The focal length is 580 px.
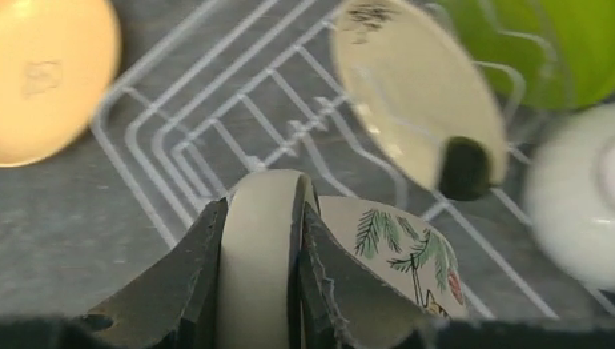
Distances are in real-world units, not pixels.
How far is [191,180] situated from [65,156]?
0.13 m

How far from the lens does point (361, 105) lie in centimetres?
43.8

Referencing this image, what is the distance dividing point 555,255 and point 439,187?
82 millimetres

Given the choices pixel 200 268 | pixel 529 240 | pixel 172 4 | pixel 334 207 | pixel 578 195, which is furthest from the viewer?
pixel 172 4

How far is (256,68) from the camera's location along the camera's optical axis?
0.49m

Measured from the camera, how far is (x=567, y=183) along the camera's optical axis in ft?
1.12

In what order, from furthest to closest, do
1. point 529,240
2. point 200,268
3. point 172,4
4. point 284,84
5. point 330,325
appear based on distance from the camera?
point 172,4 > point 284,84 > point 529,240 > point 200,268 > point 330,325

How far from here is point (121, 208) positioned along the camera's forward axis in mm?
495

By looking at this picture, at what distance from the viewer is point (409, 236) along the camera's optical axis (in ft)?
0.58

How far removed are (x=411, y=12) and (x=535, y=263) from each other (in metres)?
0.20

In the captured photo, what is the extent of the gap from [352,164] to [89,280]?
0.804ft

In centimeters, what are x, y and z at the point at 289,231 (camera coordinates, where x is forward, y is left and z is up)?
(11.1, 0.4, -1.1)

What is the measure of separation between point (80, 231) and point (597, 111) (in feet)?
1.35

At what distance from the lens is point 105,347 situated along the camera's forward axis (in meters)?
0.04

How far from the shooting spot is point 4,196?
52.9 cm

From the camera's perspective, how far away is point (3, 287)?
506mm

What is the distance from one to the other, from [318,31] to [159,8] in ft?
0.54

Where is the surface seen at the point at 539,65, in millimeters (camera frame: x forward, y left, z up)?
(361, -142, 67)

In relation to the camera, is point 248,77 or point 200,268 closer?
point 200,268

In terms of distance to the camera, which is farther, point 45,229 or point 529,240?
point 45,229

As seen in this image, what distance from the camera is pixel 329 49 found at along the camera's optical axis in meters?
0.48

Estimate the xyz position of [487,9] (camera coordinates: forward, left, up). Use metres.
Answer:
(0.366, -0.113, 0.104)
